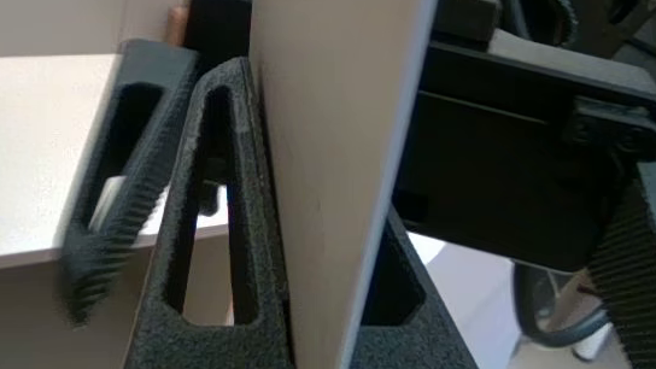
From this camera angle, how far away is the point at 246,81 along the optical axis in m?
0.13

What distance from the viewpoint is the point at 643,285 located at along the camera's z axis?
0.17 m

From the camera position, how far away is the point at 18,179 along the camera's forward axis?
872 millimetres

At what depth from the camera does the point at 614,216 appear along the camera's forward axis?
18.1 centimetres

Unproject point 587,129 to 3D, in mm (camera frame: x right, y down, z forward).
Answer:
(53, -12, 174)

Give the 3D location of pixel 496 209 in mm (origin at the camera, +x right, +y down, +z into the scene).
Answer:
(38, 5, 191)

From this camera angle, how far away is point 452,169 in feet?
0.61

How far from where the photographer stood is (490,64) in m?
0.17

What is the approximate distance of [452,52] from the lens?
0.17m

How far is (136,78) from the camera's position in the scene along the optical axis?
16.9cm

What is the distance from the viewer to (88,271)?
14.0 cm

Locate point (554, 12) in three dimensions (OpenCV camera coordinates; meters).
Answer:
(0.063, -0.049, 0.233)
